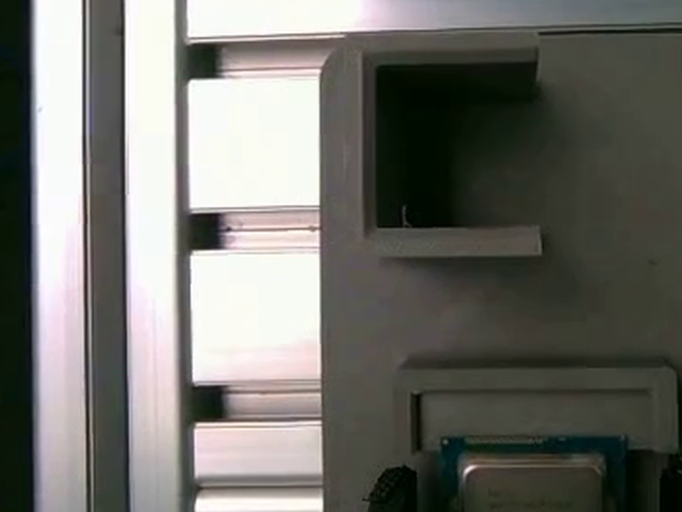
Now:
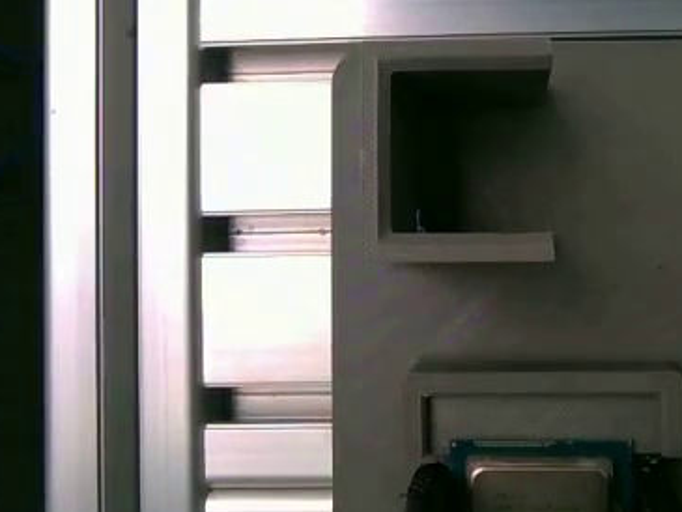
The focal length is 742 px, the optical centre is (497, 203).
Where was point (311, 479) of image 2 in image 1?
[302, 477]
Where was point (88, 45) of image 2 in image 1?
[75, 42]
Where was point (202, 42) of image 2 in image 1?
[190, 38]
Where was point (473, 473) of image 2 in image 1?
[465, 471]
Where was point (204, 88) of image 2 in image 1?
[192, 85]
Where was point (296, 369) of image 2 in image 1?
[287, 366]
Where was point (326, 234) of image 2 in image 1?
[315, 231]
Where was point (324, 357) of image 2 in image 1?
[314, 355]
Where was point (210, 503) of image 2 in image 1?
[200, 502]
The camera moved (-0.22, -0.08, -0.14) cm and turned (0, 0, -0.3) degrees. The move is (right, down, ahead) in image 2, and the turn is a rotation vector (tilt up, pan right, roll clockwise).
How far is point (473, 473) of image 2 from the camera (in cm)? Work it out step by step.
Match in image 1: (465, 471)
Lens distortion: small
Corrected for the turn = (465, 471) rotated by (0, 0, 0.3) degrees = (464, 471)
Parallax in x = 464 - 473 = -9 px, too small to triangulate
Estimated depth ≈ 14.7 cm
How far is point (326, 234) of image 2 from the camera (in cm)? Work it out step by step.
Match in image 1: (315, 231)
Lens distortion: small
Corrected for the turn = (315, 231) rotated by (0, 0, 0.3) degrees = (315, 230)
Parallax in x = 315 - 326 = -11 px
Pixels from centre = 315 - 497 = -182 px
Depth = (focal length · move right - pixels from centre · move ahead) / parallax = (742 · (-0.22) - (-182) · (-0.14)) / (-11) = (-163.24 - 25.48) / (-11) = -188.72 / (-11) = 17.2 cm
